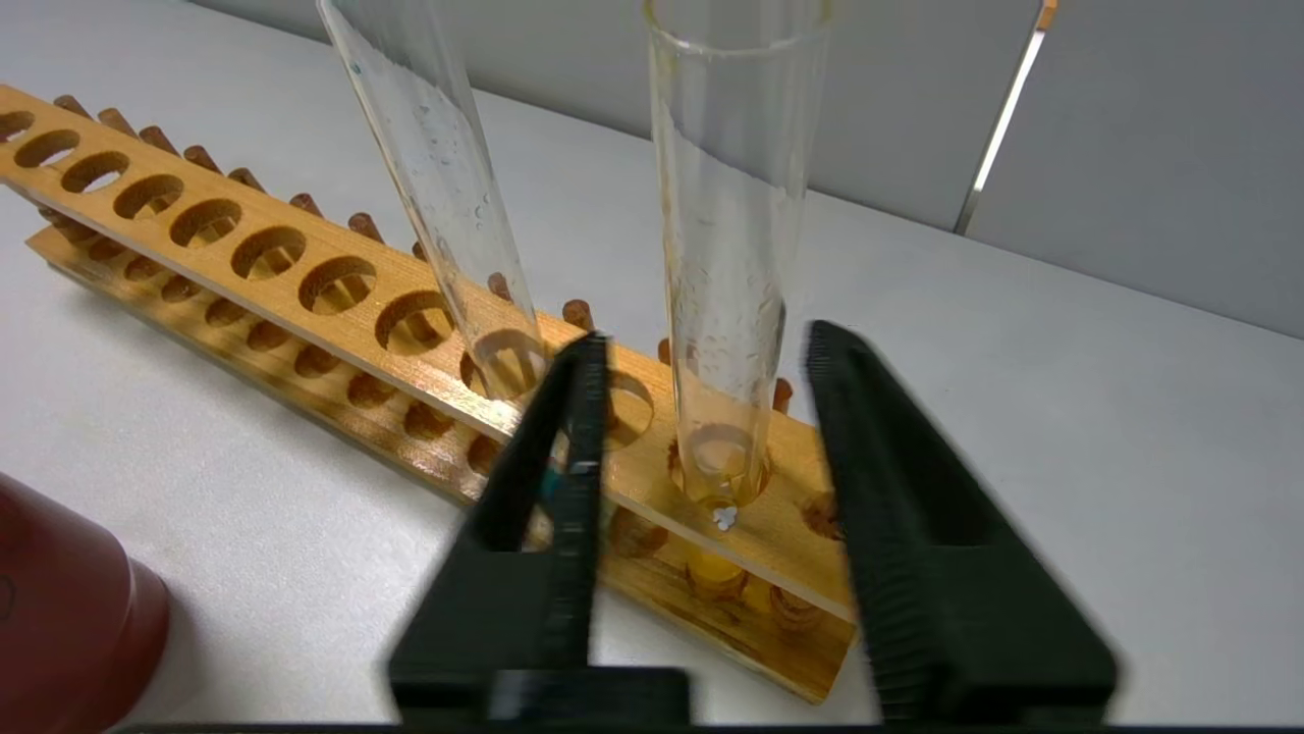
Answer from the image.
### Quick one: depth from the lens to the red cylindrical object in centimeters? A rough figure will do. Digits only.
18

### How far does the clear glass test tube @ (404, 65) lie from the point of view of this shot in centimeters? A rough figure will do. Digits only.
10

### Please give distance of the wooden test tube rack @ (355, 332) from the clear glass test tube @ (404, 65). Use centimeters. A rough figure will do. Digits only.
9

